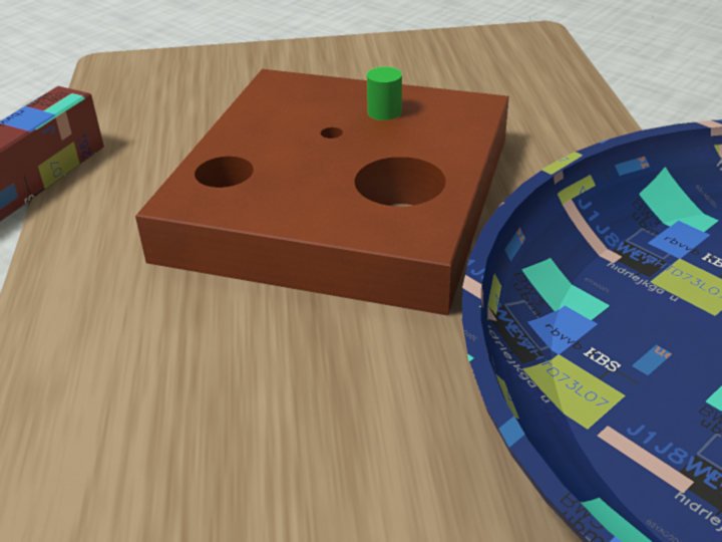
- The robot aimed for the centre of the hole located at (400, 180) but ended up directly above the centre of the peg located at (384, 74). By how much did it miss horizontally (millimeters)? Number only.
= 46
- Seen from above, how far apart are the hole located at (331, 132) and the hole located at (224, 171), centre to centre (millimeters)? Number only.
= 42
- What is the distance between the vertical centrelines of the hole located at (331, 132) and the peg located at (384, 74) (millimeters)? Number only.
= 24
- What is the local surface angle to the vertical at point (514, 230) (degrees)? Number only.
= 30
